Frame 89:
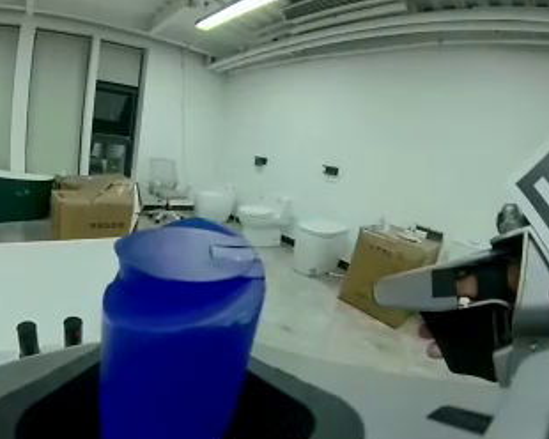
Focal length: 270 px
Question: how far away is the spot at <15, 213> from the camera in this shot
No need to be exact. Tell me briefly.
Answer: 2.0 metres, roughly.

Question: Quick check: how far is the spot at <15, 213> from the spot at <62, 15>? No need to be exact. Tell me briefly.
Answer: About 2.6 metres.

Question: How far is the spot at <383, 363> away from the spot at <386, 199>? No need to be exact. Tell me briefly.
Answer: approx 1.8 metres

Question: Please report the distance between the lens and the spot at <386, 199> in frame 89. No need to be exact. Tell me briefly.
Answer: Maybe 3.0 metres.

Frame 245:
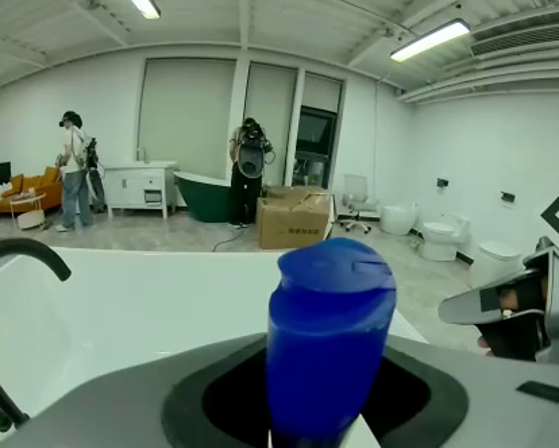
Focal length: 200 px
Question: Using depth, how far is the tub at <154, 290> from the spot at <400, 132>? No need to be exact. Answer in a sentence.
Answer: It's about 4.4 metres.

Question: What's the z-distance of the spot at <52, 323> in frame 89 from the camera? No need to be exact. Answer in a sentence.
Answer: The spot at <52, 323> in frame 89 sits about 0.5 metres away.

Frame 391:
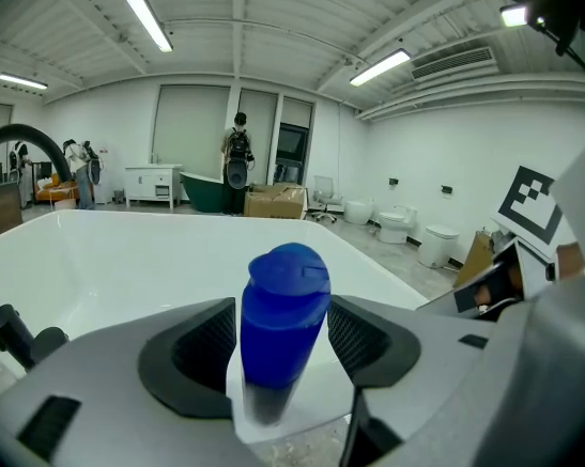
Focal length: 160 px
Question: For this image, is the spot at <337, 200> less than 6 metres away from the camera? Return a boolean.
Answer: True

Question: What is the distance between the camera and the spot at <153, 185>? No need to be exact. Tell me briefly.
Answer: Depth: 2.2 metres.

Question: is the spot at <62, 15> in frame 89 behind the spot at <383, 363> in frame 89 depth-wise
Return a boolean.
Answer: True

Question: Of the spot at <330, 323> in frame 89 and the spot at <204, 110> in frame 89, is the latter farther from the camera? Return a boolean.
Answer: True

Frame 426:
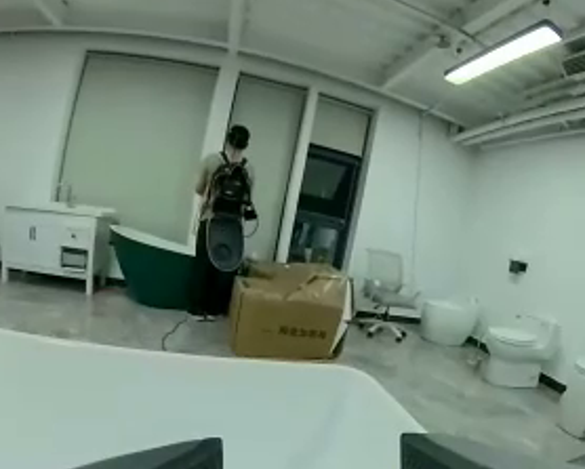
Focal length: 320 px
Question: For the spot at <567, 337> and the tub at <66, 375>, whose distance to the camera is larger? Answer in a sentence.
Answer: The spot at <567, 337> is farther.

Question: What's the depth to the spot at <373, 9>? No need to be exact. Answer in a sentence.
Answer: It's about 2.5 metres away.

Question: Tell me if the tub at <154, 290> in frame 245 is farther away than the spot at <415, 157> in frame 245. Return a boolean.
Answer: False

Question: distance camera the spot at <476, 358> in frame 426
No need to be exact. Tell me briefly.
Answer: 2.8 metres.

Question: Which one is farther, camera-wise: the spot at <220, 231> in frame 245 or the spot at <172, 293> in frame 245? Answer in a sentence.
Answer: The spot at <220, 231> in frame 245 is the more distant one.

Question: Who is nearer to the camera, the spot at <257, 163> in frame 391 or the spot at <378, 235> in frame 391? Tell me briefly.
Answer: Closer: the spot at <378, 235> in frame 391

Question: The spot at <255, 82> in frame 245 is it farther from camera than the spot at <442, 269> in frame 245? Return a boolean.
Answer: True

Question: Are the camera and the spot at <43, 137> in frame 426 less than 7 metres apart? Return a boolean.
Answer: True

